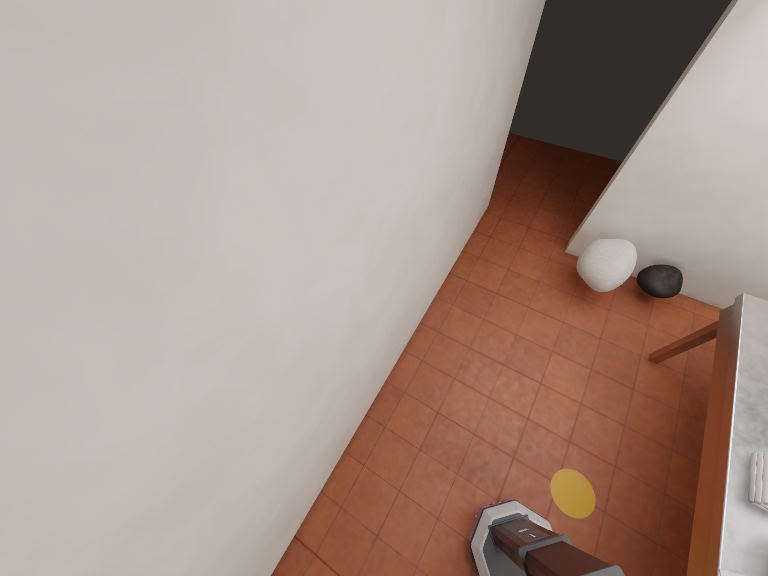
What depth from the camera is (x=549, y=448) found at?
224.4cm

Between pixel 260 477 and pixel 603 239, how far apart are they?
2.810 m

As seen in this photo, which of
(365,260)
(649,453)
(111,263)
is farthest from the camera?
(649,453)

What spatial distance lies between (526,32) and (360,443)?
2.935m

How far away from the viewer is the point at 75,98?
1.181 ft

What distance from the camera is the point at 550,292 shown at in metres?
2.854

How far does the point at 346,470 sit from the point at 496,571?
108.0 centimetres

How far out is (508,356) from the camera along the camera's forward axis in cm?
259.7

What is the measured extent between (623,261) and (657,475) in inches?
58.23

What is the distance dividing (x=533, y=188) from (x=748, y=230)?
1.765 metres

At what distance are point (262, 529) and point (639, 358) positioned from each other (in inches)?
113.24

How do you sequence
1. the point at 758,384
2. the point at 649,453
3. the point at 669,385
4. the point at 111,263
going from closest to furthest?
the point at 111,263 → the point at 758,384 → the point at 649,453 → the point at 669,385

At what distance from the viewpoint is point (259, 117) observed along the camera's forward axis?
573 millimetres

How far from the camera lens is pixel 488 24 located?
4.317ft

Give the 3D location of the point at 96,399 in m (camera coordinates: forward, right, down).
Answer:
(0.531, -0.488, 0.189)

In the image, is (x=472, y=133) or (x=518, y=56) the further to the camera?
(x=518, y=56)

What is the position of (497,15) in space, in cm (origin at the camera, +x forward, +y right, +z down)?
(136.0, 49.4, -118.6)

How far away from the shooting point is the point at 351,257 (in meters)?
1.126

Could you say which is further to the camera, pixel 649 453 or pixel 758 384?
pixel 649 453

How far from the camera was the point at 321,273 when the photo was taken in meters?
0.993

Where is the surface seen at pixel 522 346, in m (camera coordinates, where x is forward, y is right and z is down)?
(2.628, 1.165, 0.492)

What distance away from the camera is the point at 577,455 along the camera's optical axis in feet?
7.245
